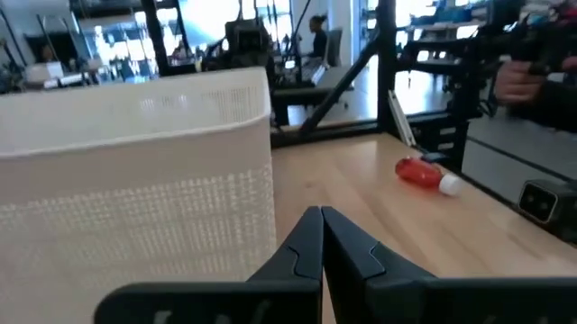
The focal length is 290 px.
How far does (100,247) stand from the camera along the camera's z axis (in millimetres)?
171

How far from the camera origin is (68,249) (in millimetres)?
168

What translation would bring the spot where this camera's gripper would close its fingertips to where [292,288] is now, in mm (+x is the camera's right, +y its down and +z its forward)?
(-10, -4, -75)

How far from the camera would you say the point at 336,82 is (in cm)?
111.6

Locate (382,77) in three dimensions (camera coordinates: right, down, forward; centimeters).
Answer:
(22.7, -21.5, 71.9)

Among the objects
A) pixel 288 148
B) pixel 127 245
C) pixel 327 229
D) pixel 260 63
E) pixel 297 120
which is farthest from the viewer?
pixel 297 120

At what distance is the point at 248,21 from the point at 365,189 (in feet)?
1.26

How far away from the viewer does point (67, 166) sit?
0.14m

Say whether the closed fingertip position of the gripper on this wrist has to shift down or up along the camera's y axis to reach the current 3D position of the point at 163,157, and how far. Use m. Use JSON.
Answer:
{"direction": "up", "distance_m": 0.023}

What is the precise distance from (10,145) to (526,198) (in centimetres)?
67.6

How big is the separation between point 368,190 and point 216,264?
36.6cm

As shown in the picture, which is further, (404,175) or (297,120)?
(297,120)

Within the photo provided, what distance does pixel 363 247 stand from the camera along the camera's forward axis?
0.236 ft

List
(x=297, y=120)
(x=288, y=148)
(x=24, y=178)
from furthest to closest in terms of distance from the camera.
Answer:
(x=297, y=120) > (x=288, y=148) > (x=24, y=178)

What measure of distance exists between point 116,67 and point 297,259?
5.12 meters

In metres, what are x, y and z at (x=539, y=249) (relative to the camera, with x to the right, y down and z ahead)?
(0.294, 0.101, 0.341)

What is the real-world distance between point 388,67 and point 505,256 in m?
0.51

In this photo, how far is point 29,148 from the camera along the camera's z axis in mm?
388

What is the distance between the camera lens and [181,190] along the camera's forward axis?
164mm

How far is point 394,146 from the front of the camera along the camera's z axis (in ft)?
2.23

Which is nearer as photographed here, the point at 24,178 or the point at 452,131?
the point at 24,178

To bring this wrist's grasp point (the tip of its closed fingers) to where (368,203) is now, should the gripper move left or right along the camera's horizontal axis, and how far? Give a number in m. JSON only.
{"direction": "right", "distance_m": 0.114}

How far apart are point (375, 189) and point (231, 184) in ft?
1.27

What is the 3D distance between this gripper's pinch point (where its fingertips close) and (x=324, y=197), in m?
0.40

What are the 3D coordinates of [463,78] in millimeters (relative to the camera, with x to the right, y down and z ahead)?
(448, -224, 750)

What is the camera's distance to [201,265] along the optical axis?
0.629 feet

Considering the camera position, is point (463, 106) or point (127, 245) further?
point (463, 106)
